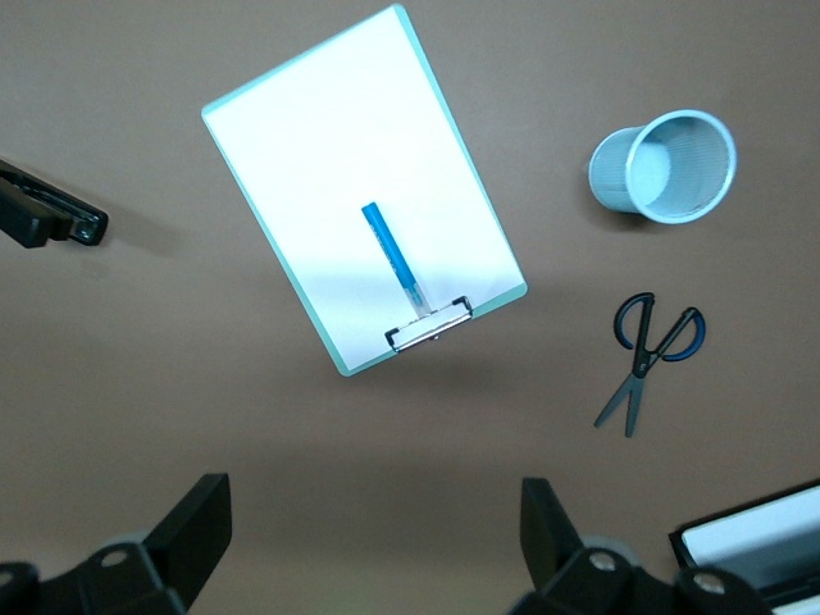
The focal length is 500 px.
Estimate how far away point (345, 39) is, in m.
0.470
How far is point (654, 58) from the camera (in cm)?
47.2
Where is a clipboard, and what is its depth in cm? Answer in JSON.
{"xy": [346, 128], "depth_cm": 48.8}
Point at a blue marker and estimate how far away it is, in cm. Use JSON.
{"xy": [372, 212], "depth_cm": 49.6}
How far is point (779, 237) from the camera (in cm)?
50.7
